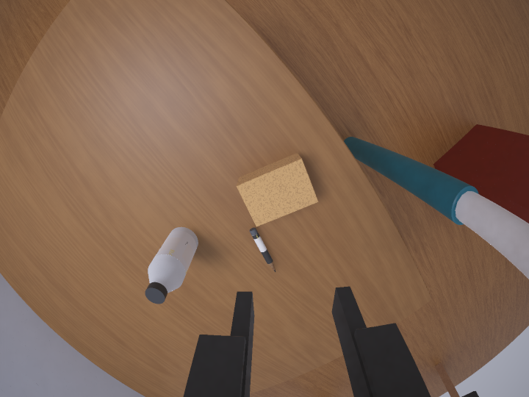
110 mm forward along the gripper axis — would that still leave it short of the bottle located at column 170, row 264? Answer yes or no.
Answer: Yes
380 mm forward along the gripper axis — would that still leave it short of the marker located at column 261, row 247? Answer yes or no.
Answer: No
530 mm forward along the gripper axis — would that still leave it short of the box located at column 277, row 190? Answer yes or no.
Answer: No
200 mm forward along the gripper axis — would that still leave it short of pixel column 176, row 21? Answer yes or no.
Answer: Yes
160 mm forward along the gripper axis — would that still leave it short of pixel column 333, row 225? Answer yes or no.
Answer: Yes
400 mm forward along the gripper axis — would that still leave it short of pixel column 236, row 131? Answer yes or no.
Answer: No
